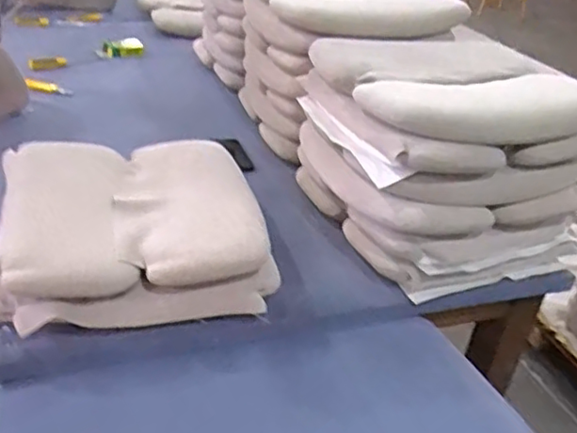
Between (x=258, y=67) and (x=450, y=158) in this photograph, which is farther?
(x=258, y=67)

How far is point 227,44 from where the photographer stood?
1902mm

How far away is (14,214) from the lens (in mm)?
1004

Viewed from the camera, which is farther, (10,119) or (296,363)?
(10,119)

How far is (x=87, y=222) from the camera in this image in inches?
38.51

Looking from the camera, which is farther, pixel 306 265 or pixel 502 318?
pixel 502 318

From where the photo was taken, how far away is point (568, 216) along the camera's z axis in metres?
1.172

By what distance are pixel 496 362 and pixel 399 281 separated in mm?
428

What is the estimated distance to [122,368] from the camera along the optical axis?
939 millimetres

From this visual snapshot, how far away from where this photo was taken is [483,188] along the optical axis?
106.0 centimetres

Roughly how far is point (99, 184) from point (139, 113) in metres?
0.896

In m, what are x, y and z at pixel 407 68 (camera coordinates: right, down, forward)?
(0.247, -0.309, 1.313)

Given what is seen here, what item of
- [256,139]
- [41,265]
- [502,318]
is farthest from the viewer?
[256,139]

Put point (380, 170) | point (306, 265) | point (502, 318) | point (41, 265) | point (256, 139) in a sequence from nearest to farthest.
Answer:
point (41, 265) → point (380, 170) → point (306, 265) → point (502, 318) → point (256, 139)

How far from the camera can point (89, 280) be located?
0.917 metres

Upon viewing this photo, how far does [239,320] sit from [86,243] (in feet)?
0.870

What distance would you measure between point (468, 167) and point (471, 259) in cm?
18.5

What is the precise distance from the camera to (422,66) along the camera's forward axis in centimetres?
131.8

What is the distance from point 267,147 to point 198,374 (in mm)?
714

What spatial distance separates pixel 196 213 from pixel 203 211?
0.043ft

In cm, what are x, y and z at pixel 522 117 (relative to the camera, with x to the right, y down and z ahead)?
(38.5, -16.3, 103.8)

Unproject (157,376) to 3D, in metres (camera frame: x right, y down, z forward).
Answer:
(-0.197, 0.242, 0.943)

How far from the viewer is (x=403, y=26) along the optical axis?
53.83 inches
